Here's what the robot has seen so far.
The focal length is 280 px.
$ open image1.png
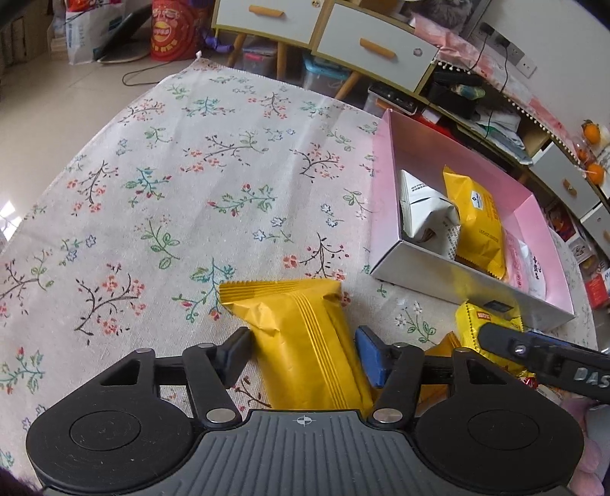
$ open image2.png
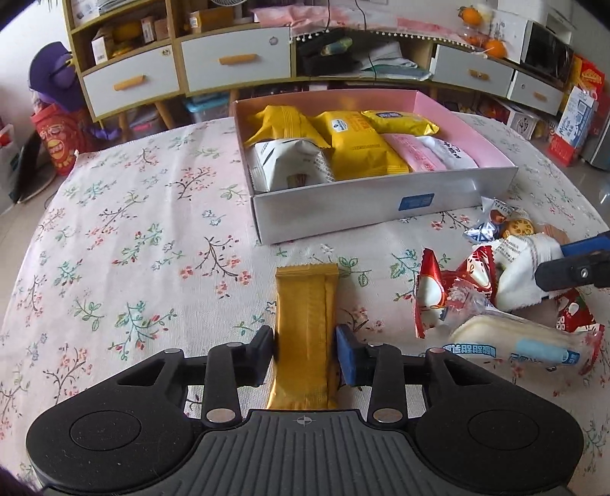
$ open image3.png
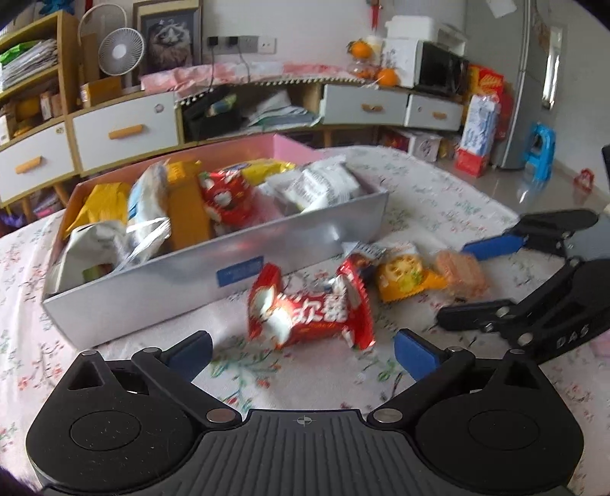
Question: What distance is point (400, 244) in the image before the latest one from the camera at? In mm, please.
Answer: Depth: 200 mm.

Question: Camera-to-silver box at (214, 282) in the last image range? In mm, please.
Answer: The depth is 161 mm.

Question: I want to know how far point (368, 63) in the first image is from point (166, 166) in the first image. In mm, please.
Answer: Looks like 842 mm.

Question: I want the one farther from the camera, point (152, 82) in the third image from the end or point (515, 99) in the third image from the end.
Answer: Probably point (152, 82) in the third image from the end.

